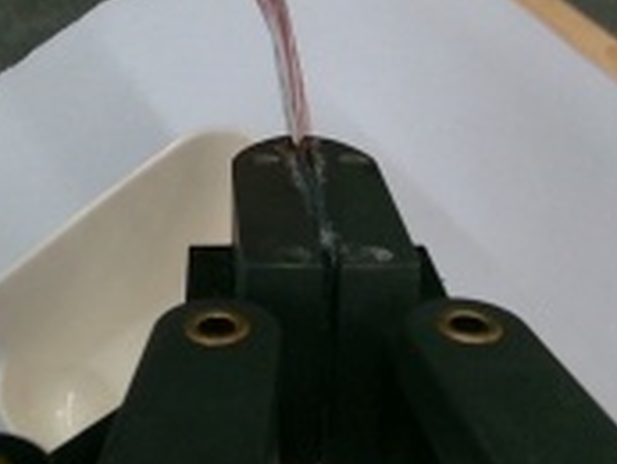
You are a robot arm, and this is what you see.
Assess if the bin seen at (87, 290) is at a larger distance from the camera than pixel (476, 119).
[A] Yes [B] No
B
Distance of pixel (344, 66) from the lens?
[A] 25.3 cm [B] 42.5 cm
B
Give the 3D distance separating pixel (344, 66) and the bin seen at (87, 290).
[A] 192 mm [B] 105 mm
A
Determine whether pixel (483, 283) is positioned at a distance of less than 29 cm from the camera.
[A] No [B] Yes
A
